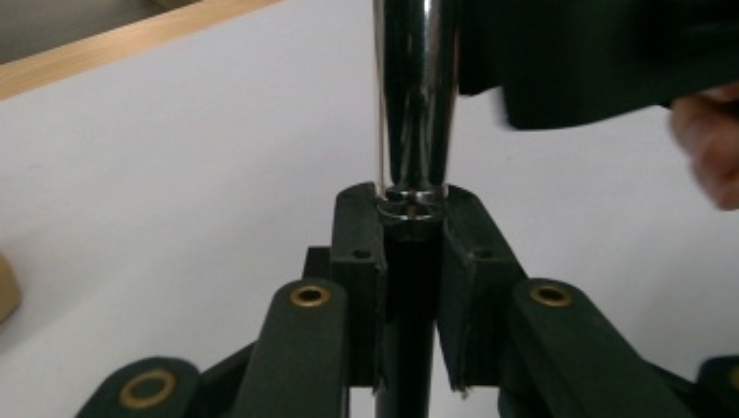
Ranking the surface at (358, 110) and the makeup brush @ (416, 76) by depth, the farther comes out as the surface at (358, 110).
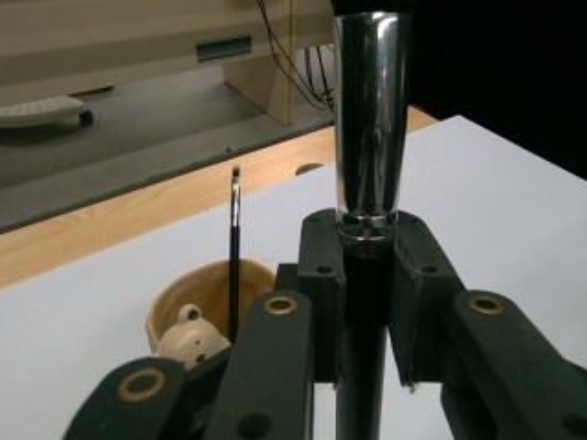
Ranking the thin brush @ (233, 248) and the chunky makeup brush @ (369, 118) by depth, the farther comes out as the thin brush.
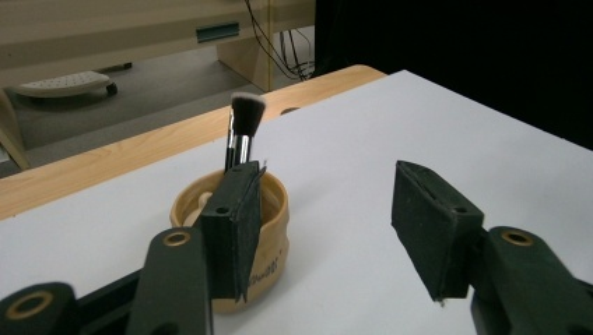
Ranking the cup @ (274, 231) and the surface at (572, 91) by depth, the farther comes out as the surface at (572, 91).
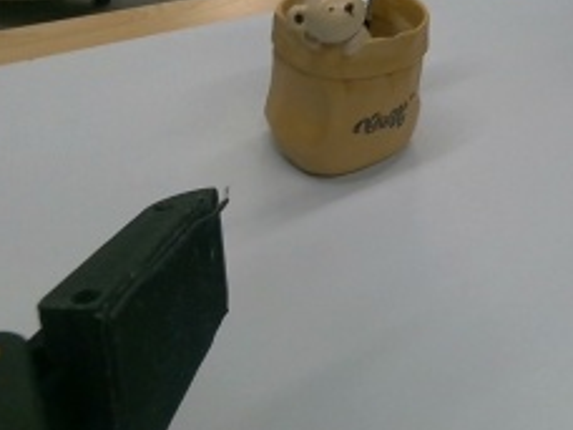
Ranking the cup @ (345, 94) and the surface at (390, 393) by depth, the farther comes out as the cup @ (345, 94).
